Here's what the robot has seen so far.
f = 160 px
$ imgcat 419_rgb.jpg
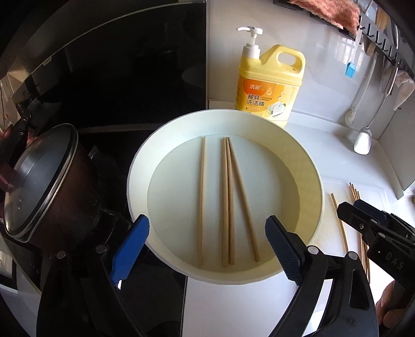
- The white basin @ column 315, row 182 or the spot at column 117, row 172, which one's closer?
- The white basin @ column 315, row 182.
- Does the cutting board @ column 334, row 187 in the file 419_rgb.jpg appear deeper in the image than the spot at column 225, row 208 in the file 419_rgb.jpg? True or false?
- True.
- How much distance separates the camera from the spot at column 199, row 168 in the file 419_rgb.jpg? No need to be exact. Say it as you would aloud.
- Twenty-eight centimetres.
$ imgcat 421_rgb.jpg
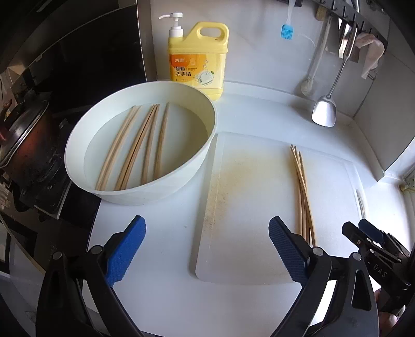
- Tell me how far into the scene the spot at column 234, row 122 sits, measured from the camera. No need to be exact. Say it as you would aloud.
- Thirty-five centimetres.
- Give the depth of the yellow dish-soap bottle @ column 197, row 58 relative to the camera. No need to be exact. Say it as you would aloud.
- Twenty-nine centimetres.
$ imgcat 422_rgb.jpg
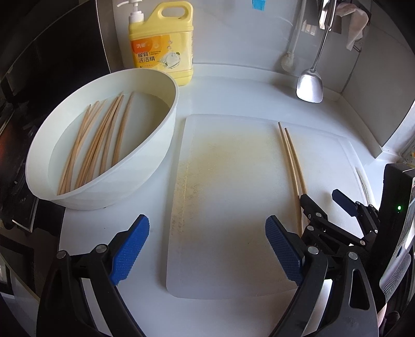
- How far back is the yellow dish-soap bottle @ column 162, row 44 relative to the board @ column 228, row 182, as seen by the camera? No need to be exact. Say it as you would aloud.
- Four centimetres.
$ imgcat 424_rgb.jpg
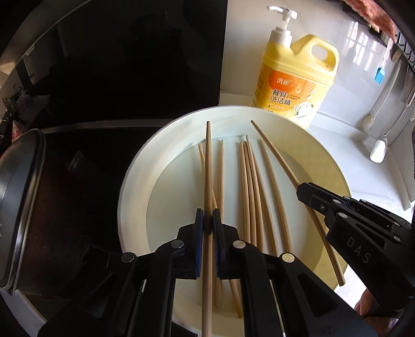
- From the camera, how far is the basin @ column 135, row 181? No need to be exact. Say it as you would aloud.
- Sixteen centimetres.
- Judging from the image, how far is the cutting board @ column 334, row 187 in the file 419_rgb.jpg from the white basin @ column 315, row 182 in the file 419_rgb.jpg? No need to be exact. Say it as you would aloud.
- Thirteen centimetres.
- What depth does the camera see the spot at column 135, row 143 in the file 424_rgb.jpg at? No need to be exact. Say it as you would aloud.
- Twenty-eight centimetres.
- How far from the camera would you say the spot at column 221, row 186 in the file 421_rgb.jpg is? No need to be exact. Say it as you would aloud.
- Twenty-five centimetres.
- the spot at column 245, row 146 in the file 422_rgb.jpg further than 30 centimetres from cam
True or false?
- False.
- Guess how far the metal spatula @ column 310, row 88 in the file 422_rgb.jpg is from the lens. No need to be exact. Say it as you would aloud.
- Thirty-two centimetres.
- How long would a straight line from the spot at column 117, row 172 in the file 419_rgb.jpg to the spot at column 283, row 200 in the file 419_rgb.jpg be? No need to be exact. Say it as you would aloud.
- Thirty centimetres.
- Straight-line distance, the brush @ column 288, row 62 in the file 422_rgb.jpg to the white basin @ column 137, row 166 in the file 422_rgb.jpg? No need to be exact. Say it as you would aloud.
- Forty-five centimetres.
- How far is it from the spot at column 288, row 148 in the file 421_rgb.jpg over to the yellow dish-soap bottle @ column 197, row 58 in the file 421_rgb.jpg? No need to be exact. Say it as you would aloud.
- Twenty-eight centimetres.
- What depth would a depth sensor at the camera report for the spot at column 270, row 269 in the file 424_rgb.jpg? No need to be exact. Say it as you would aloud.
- Six centimetres.
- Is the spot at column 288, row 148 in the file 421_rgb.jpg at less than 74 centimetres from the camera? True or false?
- True.
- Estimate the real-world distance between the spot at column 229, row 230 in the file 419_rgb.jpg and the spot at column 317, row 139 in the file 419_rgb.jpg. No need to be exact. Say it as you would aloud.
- Thirty-seven centimetres.
